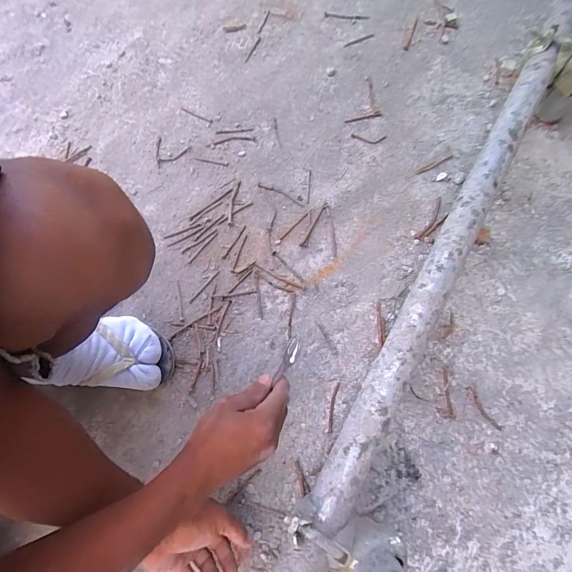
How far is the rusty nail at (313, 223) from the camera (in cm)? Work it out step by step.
Opposite edges: (327, 203), (301, 247)
Actual size ≈ 9.0 cm
Size in pixels = √((327 − 301)² + (247 − 203)²) = 51 px
Focal length ≈ 330 px
Distance from the camera = focal length × actual size / size in pixels = 330 × 9.0 / 51 = 58.2 cm
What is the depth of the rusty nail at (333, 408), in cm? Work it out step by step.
Opposite edges: (337, 382), (328, 434)
Actual size ≈ 7.8 cm
Size in pixels = √((337 − 328)² + (434 − 382)²) = 53 px
Distance from the camera = focal length × actual size / size in pixels = 330 × 7.8 / 53 = 48.6 cm
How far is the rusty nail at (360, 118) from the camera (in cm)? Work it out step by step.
Opposite edges: (344, 122), (381, 113)
Actual size ≈ 7.7 cm
Size in pixels = √((381 − 344)² + (122 − 113)²) = 38 px
Distance from the camera = focal length × actual size / size in pixels = 330 × 7.7 / 38 = 66.9 cm
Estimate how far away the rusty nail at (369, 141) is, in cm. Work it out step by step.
Opposite edges: (350, 135), (386, 138)
Actual size ≈ 7.1 cm
Size in pixels = √((386 − 350)² + (138 − 135)²) = 36 px
Distance from the camera = focal length × actual size / size in pixels = 330 × 7.1 / 36 = 65.1 cm
